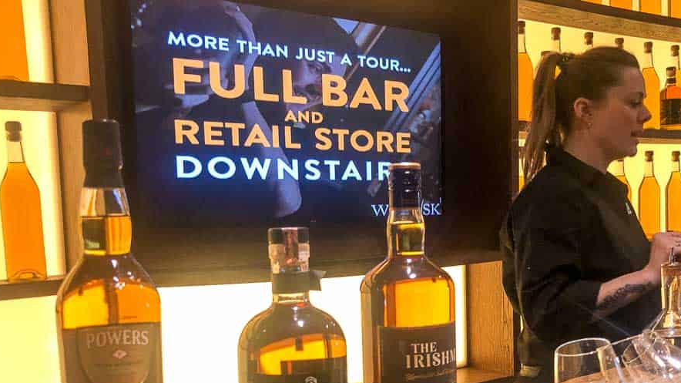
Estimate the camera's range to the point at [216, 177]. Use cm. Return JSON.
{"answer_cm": 181.6}
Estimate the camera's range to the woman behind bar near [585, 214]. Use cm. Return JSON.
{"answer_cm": 205.5}
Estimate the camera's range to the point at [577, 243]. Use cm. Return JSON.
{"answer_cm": 203.9}
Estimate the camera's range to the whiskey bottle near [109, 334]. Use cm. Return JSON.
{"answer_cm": 101.3}
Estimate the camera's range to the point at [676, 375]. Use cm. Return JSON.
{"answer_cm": 121.8}
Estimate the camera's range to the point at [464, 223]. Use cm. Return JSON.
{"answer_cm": 220.4}
